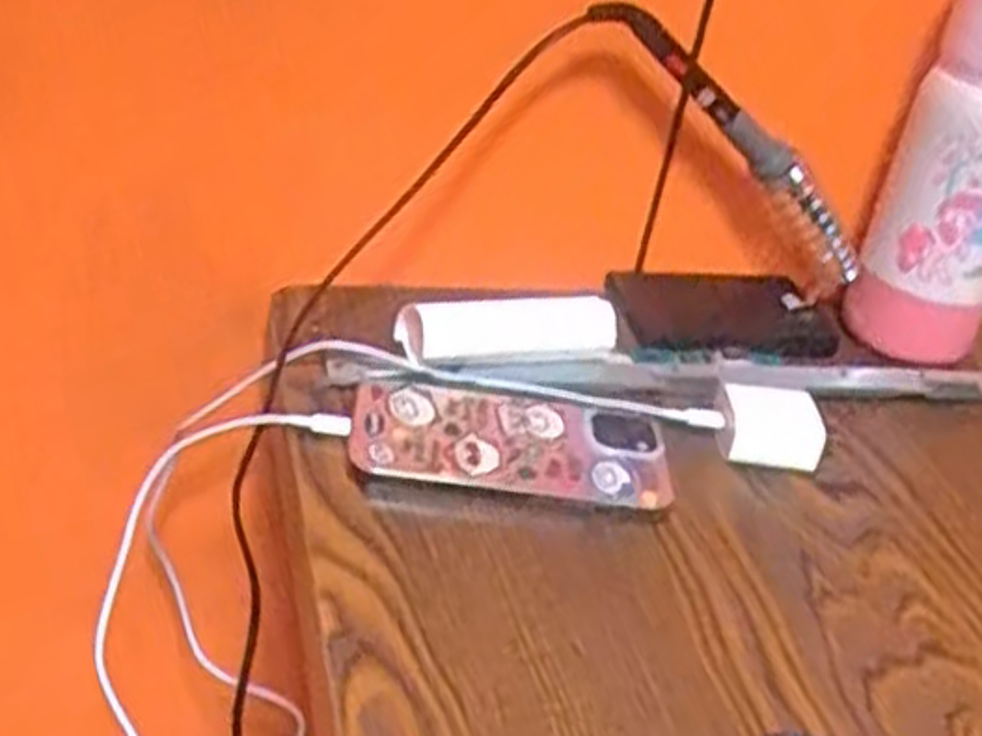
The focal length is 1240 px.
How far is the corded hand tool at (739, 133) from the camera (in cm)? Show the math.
Opposite edges: (616, 1), (852, 282)
Actual size across the view ≈ 18.5 cm
Size in the image = √((852 - 616)² + (282 - 1)²) = 367 px
Depth = focal length · actual size / size in the image = 1240 · 18.5 / 367 = 62.5 cm
